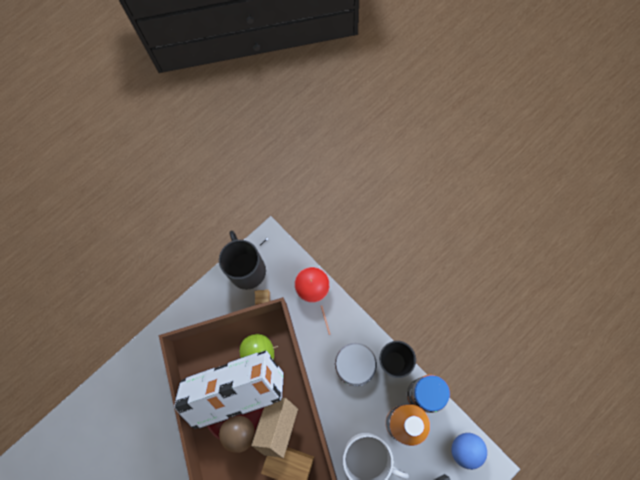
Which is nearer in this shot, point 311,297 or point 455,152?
point 311,297

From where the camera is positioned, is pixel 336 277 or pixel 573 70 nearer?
pixel 336 277

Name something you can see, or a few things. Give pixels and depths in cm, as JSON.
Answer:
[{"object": "mug", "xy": [242, 263], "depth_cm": 123.4}, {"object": "box", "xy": [275, 428], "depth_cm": 102.2}]

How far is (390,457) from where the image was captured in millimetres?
1030

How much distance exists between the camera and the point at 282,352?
3.858ft

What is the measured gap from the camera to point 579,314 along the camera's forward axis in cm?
194.4

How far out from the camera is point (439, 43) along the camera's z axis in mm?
2282

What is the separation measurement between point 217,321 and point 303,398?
0.234 meters

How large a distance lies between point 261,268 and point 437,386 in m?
0.419

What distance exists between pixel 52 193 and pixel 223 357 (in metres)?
1.350

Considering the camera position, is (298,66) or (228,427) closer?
(228,427)

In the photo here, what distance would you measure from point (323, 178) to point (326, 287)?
102.4 cm

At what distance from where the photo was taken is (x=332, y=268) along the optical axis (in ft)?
6.654

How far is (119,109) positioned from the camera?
225.6cm

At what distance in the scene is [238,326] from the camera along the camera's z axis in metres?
1.196

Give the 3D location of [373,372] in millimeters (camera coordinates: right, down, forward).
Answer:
(107, 264, 1125)

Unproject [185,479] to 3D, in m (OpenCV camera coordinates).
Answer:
(-0.266, 0.473, 1.115)

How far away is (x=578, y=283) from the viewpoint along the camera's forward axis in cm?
197.5
